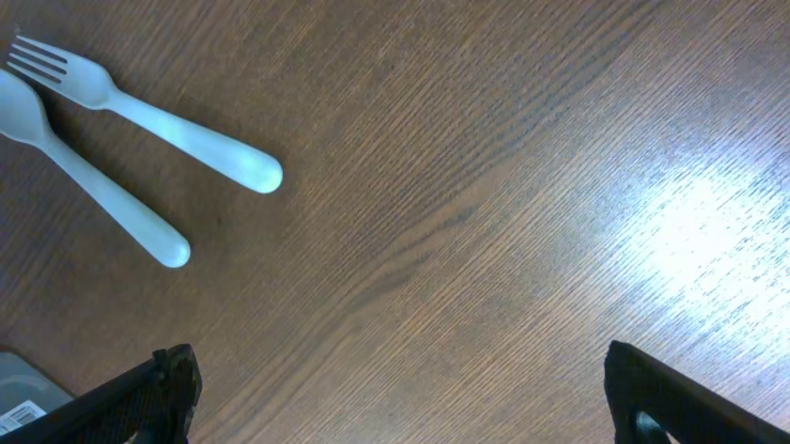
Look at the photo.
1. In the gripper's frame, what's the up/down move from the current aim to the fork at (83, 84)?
0.048 m up.
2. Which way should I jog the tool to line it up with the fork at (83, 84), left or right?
Left.
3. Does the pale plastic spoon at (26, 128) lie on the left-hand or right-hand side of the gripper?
Left.
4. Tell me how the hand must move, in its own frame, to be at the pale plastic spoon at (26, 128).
0.212 m left, 0.024 m up and 0.157 m forward.
